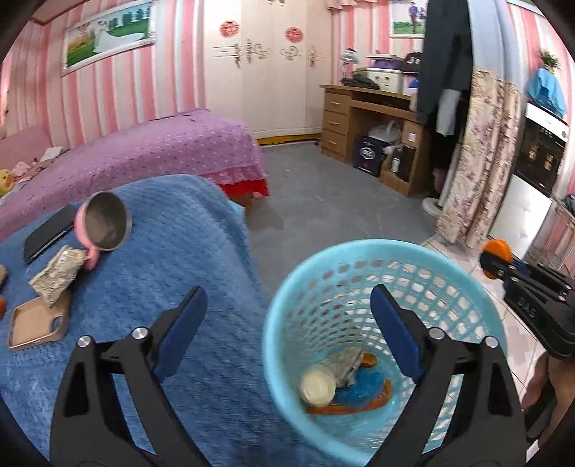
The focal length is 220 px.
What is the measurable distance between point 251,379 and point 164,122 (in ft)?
6.08

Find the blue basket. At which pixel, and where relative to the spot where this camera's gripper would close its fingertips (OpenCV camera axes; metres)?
[359,251], offset (0.084, -0.008, 0.119)

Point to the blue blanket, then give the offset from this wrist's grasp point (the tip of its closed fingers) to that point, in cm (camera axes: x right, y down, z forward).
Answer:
(179,258), offset (-11.7, -0.3, 8.9)

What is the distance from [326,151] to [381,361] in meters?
2.12

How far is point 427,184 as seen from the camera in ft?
4.79

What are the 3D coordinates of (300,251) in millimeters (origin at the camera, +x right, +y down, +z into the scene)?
(57, 99, 984)

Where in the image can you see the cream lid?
(318,387)

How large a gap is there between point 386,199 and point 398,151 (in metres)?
0.44

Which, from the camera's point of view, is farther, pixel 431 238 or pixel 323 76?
pixel 323 76

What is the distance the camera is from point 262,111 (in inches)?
86.35

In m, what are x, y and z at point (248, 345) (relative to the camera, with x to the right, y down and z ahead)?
(-0.031, 0.093, 0.157)

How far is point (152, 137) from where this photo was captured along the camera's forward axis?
0.92m

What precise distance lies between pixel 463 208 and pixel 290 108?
214.0 centimetres

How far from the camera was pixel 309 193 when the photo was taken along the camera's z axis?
1440 millimetres

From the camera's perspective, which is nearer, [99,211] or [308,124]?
[99,211]

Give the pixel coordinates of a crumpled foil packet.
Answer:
[57, 275]

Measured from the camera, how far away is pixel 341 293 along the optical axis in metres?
0.27

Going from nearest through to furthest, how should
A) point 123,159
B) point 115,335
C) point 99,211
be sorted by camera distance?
point 115,335 → point 99,211 → point 123,159

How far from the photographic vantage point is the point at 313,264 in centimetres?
22.2

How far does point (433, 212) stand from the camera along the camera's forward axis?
4.078ft

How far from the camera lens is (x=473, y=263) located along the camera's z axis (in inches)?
34.55
